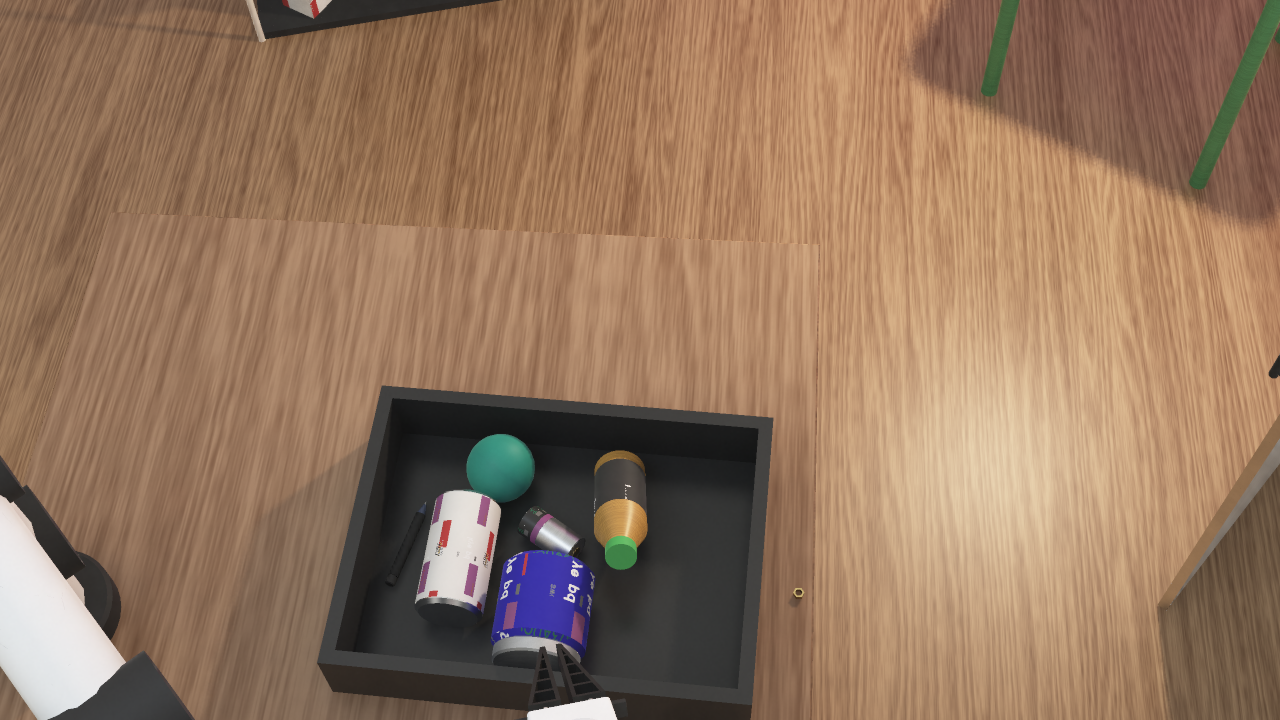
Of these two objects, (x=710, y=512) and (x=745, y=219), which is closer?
(x=710, y=512)

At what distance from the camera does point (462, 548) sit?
1.49 m

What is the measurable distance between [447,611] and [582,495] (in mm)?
195

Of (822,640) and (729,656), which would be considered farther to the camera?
(822,640)

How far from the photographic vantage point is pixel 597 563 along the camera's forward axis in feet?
5.07

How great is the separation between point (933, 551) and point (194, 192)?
1.35 metres

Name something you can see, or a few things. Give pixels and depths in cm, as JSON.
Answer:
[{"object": "jar", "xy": [541, 608], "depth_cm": 142.6}, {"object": "battery", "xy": [550, 533], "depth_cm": 153.0}]

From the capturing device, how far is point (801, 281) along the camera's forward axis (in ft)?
5.67

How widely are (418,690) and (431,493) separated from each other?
222 millimetres

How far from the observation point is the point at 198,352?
5.570ft

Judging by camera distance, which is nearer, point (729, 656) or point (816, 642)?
point (729, 656)

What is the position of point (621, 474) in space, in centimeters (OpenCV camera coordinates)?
(-1.8, 11.3, 152.5)

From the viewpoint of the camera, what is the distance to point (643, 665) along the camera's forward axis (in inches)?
58.58

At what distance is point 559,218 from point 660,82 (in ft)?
1.11

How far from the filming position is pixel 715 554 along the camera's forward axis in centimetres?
154.9

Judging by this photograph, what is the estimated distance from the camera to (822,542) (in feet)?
7.28

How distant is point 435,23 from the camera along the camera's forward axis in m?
2.79

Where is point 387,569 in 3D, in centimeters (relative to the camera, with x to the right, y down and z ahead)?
(-25.3, 21.0, 154.9)
